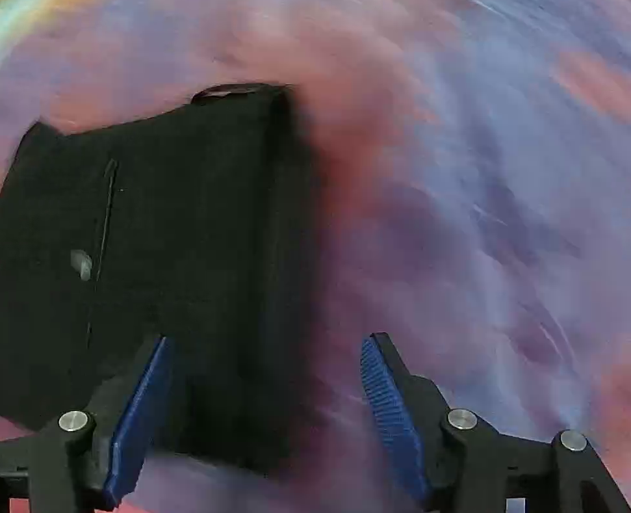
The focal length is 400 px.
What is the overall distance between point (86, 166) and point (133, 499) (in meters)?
0.211

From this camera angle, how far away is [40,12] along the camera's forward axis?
0.593 metres

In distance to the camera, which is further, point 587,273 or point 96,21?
point 96,21

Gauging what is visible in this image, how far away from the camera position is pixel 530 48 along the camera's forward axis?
0.636 feet

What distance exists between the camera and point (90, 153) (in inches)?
9.39

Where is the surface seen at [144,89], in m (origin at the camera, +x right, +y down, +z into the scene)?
(-0.142, -0.141, 0.294)

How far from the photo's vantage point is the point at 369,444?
149 millimetres

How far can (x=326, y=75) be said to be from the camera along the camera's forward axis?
231 mm

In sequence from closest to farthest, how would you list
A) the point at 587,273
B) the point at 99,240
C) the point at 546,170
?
the point at 587,273, the point at 546,170, the point at 99,240

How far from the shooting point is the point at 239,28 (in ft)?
0.935

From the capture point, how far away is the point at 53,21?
51.2 centimetres

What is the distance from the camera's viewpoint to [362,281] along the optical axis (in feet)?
0.580

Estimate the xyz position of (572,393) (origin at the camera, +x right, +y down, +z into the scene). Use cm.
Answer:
(10.5, 5.5, 13.1)

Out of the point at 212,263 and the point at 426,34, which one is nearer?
the point at 212,263

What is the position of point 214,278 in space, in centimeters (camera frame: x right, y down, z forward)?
(-4.5, 1.0, 17.3)

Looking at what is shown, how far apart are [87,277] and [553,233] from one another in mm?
238

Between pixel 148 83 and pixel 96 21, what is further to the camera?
pixel 96 21

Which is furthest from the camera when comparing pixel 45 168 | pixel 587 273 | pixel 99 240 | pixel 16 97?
pixel 16 97

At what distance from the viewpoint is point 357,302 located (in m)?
0.174

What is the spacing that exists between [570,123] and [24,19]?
3.469 feet

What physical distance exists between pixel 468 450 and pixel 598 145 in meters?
0.174

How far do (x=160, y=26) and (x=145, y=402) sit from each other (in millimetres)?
389

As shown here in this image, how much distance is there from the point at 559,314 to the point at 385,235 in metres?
0.087
